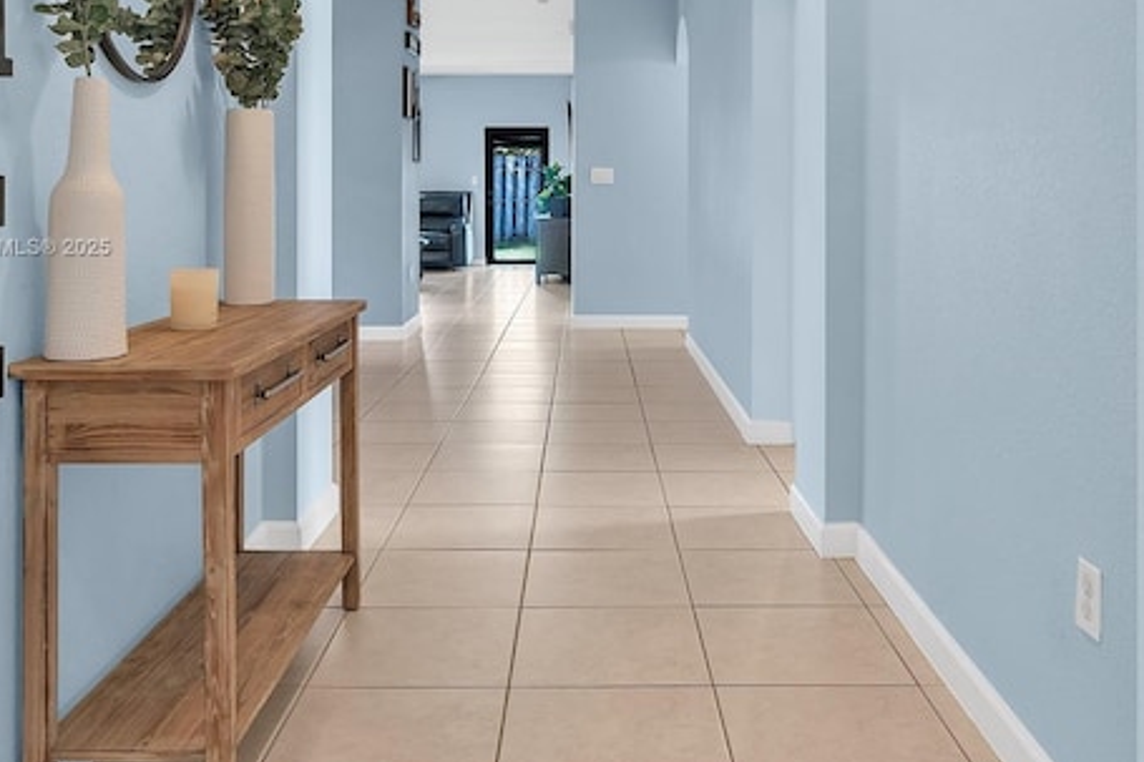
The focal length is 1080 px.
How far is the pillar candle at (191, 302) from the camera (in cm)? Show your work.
Edges: (195, 266), (195, 330)
Physical size ≈ 12.3 cm
Size in pixels = 330 − 266 = 64 px
Depth = focal length × physical size / size in pixels = 1080 × 12.3 / 64 = 207.6 cm
